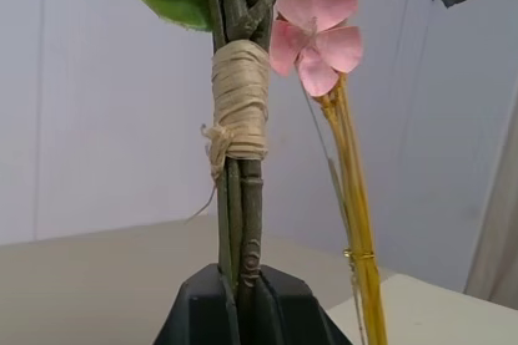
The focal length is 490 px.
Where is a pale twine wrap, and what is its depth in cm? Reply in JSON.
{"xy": [240, 77], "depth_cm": 9.1}
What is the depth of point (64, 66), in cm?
67.0
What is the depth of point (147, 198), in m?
0.843
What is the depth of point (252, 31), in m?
0.095
